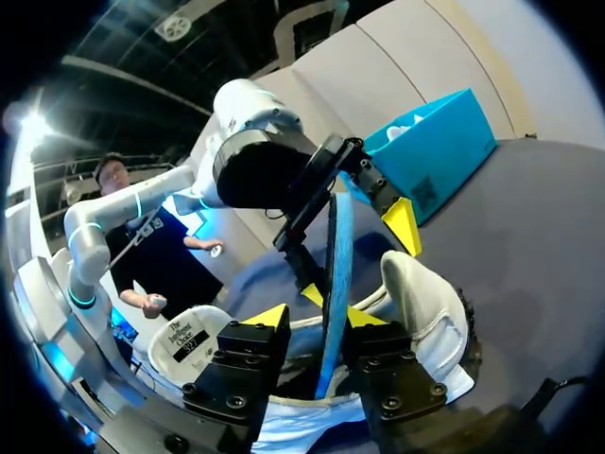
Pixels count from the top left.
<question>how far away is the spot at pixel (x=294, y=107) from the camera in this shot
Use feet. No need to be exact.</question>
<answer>5</answer>
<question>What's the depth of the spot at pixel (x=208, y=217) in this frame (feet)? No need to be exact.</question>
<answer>6</answer>
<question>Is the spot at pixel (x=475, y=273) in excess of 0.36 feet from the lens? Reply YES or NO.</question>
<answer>YES.</answer>
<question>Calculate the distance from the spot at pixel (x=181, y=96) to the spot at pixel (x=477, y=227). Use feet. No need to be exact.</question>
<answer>18</answer>
